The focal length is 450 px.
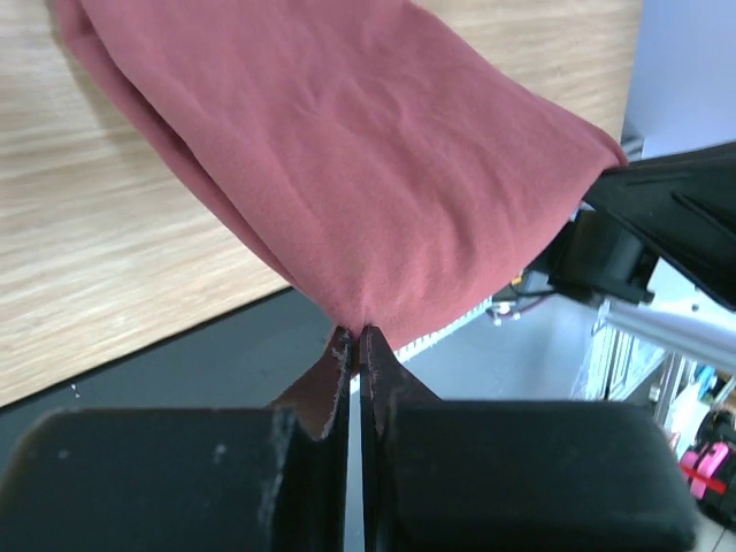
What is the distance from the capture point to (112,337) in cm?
27.5

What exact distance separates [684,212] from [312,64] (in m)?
0.194

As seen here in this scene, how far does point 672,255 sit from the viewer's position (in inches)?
7.66

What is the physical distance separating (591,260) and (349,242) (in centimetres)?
31.1

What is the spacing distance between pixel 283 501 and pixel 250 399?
0.337 m

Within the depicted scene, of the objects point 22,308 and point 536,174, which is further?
point 22,308

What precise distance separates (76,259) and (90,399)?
0.090m

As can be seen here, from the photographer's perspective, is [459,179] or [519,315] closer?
[459,179]

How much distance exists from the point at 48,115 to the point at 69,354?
0.133 meters

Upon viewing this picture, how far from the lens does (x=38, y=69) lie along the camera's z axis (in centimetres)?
21.4

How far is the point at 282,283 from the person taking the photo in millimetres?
340

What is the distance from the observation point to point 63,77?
0.221 m

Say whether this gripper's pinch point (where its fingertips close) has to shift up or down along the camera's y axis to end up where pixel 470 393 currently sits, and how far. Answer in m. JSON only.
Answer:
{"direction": "down", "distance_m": 0.125}

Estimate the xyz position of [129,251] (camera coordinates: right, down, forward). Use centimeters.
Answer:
(-14.2, -1.6, 26.5)

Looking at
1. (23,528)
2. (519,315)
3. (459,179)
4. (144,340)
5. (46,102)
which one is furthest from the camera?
(519,315)

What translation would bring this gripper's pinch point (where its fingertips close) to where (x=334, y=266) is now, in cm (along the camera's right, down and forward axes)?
(-0.8, -2.2, 0.1)

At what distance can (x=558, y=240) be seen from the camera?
431mm

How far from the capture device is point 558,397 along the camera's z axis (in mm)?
734

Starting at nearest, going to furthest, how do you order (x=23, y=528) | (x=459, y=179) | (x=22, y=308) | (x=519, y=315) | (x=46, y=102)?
(x=23, y=528) < (x=459, y=179) < (x=46, y=102) < (x=22, y=308) < (x=519, y=315)

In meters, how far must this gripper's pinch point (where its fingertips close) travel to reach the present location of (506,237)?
0.072

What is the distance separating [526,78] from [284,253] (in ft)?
1.277

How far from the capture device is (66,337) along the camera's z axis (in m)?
0.259

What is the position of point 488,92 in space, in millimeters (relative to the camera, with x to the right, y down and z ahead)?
(58, -91, 220)

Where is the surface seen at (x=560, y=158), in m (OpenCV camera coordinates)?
(0.084, -0.053, 0.197)

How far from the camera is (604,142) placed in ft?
0.663

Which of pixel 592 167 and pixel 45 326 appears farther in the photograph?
pixel 45 326

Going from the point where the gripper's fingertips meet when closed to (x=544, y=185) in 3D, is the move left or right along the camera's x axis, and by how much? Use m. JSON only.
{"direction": "right", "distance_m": 0.077}
